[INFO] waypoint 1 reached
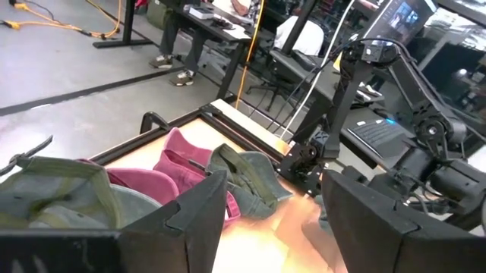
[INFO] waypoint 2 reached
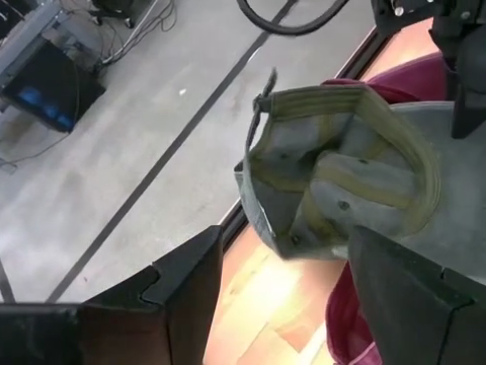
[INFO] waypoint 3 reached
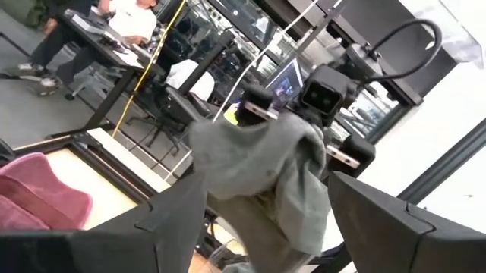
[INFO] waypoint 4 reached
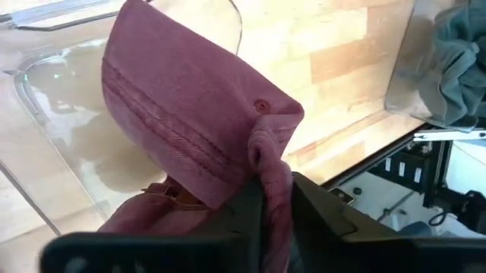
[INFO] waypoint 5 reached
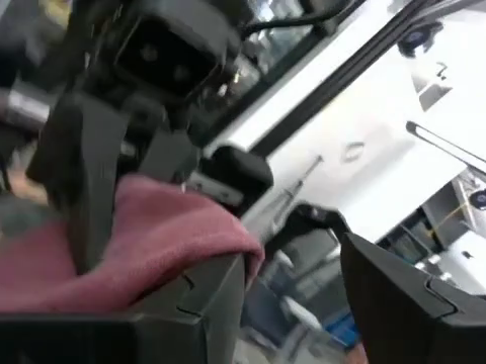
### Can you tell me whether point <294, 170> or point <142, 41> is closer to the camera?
point <142, 41>

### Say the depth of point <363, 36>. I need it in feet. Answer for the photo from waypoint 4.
1.3 ft

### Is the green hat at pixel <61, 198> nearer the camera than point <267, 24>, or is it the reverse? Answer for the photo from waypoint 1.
the green hat at pixel <61, 198>

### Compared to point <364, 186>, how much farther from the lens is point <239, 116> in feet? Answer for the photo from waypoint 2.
4.7 ft

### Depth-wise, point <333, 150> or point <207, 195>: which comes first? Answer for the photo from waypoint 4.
point <207, 195>

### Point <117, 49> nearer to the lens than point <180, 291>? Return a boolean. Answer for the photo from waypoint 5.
false

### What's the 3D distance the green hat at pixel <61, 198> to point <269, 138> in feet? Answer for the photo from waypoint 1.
2.0 ft

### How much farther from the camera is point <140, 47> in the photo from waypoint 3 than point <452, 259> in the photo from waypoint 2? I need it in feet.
6.4 ft

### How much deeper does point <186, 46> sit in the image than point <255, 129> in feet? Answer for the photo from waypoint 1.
7.3 ft

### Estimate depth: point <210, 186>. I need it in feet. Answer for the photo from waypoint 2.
5.3 ft

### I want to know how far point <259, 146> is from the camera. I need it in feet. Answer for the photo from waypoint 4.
0.3 ft

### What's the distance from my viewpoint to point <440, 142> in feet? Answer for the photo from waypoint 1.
1.5 ft

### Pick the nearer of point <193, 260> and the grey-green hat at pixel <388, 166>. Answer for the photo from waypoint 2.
point <193, 260>

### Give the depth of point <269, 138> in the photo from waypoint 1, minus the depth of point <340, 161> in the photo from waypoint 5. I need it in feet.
-7.8 ft

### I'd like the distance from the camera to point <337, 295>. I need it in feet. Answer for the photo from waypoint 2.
1.0 ft

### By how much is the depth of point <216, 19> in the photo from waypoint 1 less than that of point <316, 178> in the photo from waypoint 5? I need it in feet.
3.8 ft

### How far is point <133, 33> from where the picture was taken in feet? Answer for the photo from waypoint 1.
9.9 ft

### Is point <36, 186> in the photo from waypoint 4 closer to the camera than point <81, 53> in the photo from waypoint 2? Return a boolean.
true

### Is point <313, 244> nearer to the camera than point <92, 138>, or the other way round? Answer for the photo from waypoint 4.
point <313, 244>

